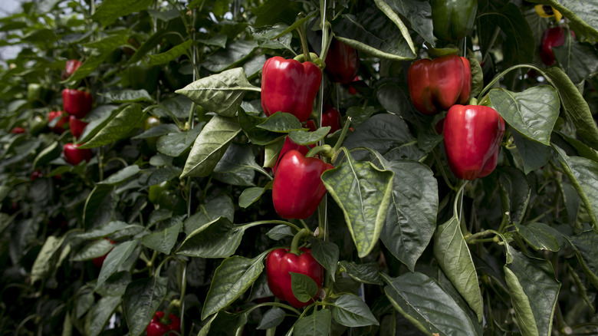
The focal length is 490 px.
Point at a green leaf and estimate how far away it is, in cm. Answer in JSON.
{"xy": [409, 210], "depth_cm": 60.9}
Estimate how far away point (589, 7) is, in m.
0.611
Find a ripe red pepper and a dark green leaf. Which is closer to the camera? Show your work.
Ripe red pepper: pixel (472, 140), depth ≈ 62.4 cm
Dark green leaf: pixel (361, 199), depth ≈ 54.7 cm
Compare the depths: 54.7 < 62.4
Closer to the camera: dark green leaf
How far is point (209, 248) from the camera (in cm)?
68.8
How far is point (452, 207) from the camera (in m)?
0.761
